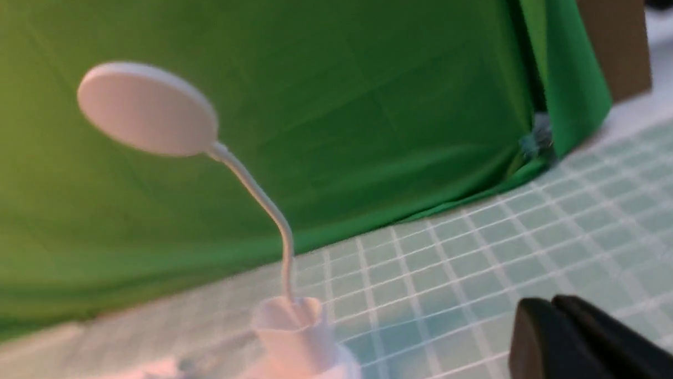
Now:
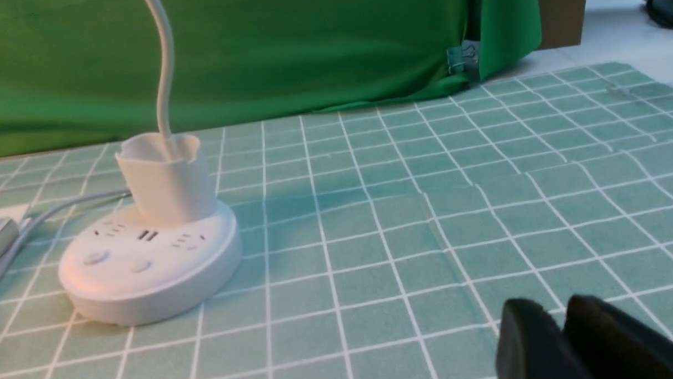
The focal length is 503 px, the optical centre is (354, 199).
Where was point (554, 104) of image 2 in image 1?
[638, 177]
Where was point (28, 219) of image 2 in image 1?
[181, 373]
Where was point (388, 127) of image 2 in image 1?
[477, 228]
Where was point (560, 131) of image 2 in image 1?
[649, 212]
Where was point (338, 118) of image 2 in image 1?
[427, 223]
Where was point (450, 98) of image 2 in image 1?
[532, 183]
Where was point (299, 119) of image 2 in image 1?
[391, 230]
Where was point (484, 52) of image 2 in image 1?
[557, 132]
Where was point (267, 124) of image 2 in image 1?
[362, 239]
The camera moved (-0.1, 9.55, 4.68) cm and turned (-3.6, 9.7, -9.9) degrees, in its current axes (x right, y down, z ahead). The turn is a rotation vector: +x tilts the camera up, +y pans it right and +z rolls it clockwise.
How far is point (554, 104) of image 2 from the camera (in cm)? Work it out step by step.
In image 1: (638, 177)
Lens distortion: small
Corrected for the turn = (638, 177) rotated by (3.6, -9.7, 9.9) degrees = (537, 187)
Shift in y = 187 - 104 = 83 px
Pixels from centre = 187 - 199 = -12 px
Depth = (focal length · move down - pixels from centre · move ahead) / shift = (503 · 9.55 - (-12) · 4.68) / 83 = (4803.65 - (-56.16)) / 83 = 4859.81 / 83 = 58.6 cm
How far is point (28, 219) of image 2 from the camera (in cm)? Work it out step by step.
In image 1: (181, 373)
Lens distortion: small
Corrected for the turn = (181, 373) rotated by (3.6, -9.7, 9.9) degrees = (56, 309)
Shift in y = 309 - 219 = 90 px
Pixels from centre = 309 - 199 = 110 px
Depth = (focal length · move down - pixels from centre · move ahead) / shift = (503 · 9.55 - 110 · 4.68) / 90 = (4803.65 - 514.8) / 90 = 4288.85 / 90 = 47.7 cm
